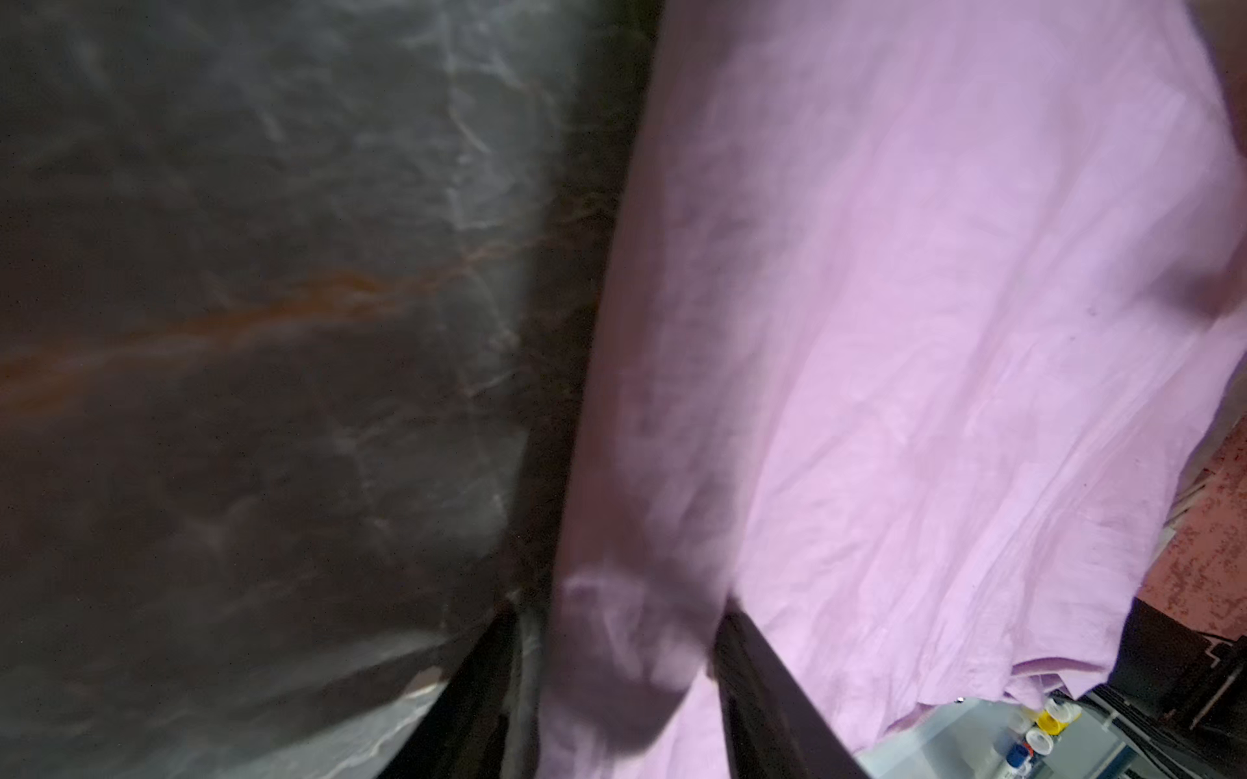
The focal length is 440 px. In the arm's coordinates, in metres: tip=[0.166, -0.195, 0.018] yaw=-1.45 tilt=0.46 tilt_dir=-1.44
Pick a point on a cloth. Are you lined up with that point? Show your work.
Cloth: pixel (919, 342)
Going straight down, the gripper lands at: (620, 631)
Error right in the picture ≈ 0.057 m
Error up in the picture ≈ 0.058 m
Picture right, in the arm's axes = (cos(yaw), sin(yaw)) = (cos(-1.45), sin(-1.45)) = (0.121, -0.993)
Picture up, in the arm's axes = (-sin(yaw), cos(yaw)) = (0.993, 0.121)
Move = error right × picture right + error up × picture up = 0.057 × (0.121, -0.993) + 0.058 × (0.993, 0.121) = (0.064, -0.050) m
Target = tip + move = (0.166, -0.195) + (0.064, -0.050) = (0.230, -0.245) m
Length of the move = √(0.064² + (-0.050)²) = 0.081 m
Lined up (within 0.02 m)? 0.081 ≥ 0.02, so no
